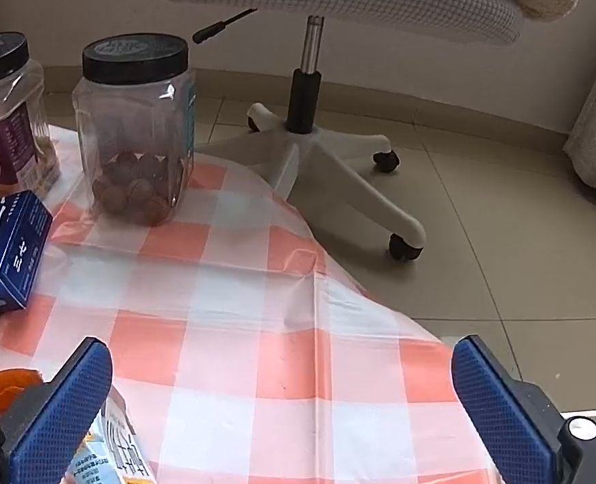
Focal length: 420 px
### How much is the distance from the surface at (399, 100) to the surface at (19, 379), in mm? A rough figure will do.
1236 millimeters

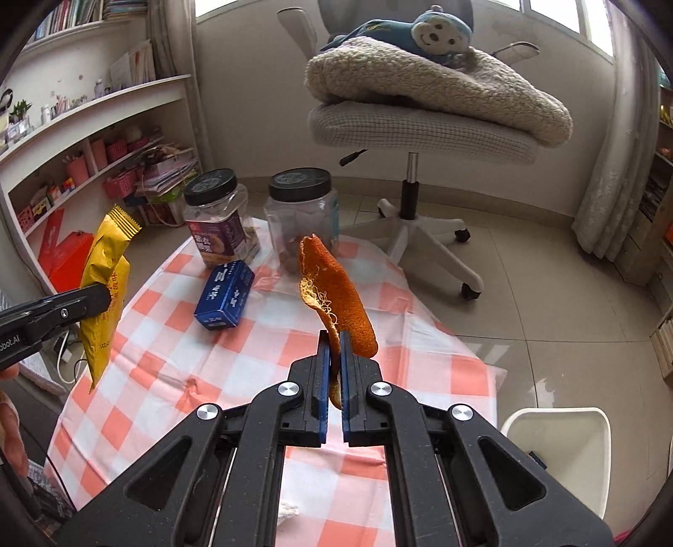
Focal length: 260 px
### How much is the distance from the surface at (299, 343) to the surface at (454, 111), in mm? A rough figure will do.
450 millimeters

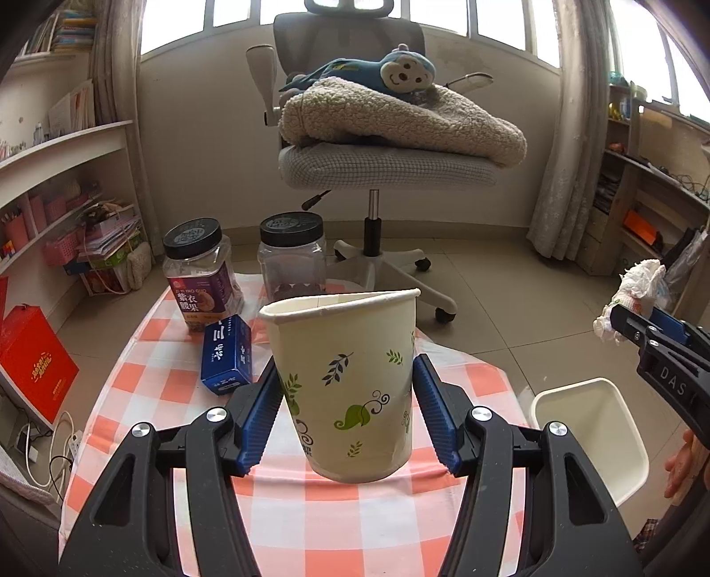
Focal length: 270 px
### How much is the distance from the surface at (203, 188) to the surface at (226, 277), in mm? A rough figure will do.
970 millimeters

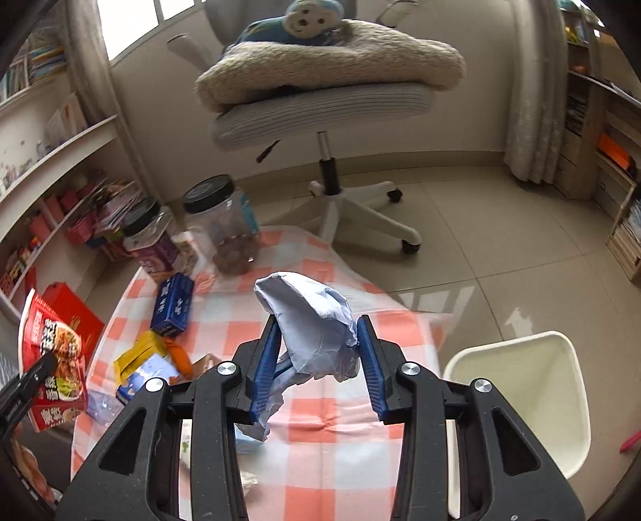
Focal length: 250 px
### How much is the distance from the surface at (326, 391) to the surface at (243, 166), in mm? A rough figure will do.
1201 millimeters

